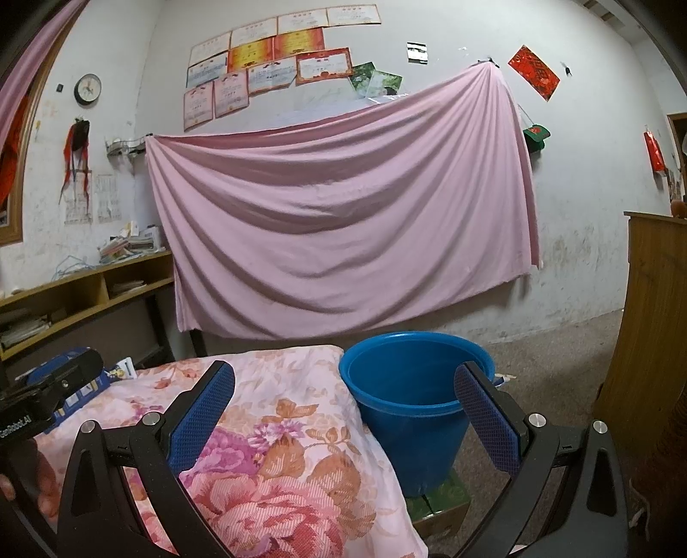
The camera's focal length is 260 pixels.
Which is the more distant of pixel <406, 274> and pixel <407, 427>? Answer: pixel <406, 274>
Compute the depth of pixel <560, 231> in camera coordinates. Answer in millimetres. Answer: 1054 mm
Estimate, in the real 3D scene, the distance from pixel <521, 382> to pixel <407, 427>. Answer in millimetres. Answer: 905 mm
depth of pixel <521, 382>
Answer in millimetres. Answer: 874 mm
